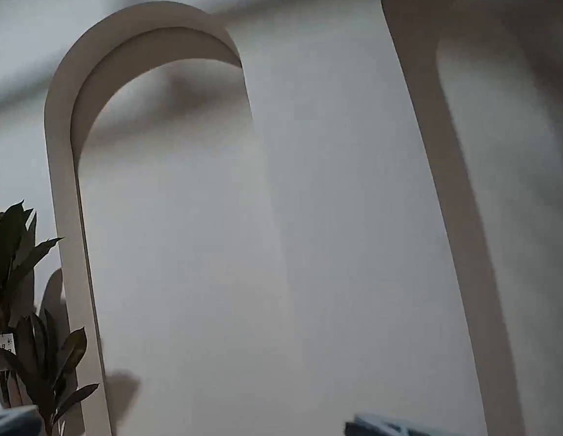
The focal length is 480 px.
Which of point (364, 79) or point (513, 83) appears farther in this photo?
point (513, 83)

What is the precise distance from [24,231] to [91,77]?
78.2 cm

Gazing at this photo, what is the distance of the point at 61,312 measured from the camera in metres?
1.59

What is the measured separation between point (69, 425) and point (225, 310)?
70.7 cm

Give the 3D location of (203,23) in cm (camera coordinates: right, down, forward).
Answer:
(-27.9, -74.4, 182.7)

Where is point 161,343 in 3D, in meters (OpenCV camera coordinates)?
(-0.438, 0.466, 1.714)

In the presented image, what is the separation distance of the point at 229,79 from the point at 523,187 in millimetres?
1109

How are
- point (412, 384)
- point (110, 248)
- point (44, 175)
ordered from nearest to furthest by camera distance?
point (412, 384)
point (44, 175)
point (110, 248)

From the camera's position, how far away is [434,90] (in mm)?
1762

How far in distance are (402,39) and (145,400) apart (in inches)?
64.39

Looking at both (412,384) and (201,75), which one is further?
(201,75)

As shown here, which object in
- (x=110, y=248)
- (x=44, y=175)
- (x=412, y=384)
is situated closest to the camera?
(x=412, y=384)

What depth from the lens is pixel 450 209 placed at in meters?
1.67

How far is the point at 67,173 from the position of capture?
183.1cm

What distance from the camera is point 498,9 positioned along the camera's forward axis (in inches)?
70.28

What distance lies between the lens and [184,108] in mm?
1881

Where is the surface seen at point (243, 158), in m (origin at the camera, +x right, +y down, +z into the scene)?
(-0.131, -0.227, 1.800)

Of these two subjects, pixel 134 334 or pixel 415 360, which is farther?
pixel 134 334

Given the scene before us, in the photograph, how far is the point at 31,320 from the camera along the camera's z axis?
60.56 inches

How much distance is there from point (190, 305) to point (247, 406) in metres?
0.42

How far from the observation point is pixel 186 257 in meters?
1.76

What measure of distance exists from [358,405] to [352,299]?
1.041ft

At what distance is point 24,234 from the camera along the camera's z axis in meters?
1.66
